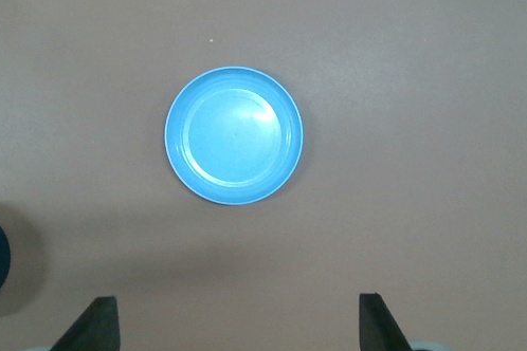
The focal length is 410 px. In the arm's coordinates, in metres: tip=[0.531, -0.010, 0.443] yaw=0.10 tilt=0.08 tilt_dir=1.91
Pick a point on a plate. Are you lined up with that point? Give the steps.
Plate: at (234, 129)
Going straight down, the gripper lands at: (261, 183)
Offset right in the image ≈ -0.038 m
Offset up in the image ≈ 0.079 m
Image right, in the arm's axes = (cos(yaw), sin(yaw)) = (cos(0.10), sin(0.10)) = (0.995, 0.100)
Image up, in the arm's axes = (-sin(yaw), cos(yaw)) = (-0.100, 0.995)
Move = offset right · image right + offset up · image up = -0.038 · (0.995, 0.100) + 0.079 · (-0.100, 0.995) = (-0.046, 0.075) m
Goal = tip + move = (0.531, -0.010) + (-0.046, 0.075) = (0.485, 0.065) m
Length of the move = √((-0.046)² + 0.075²) = 0.088 m
Lined up (within 0.02 m)? 0.088 ≥ 0.02, so no
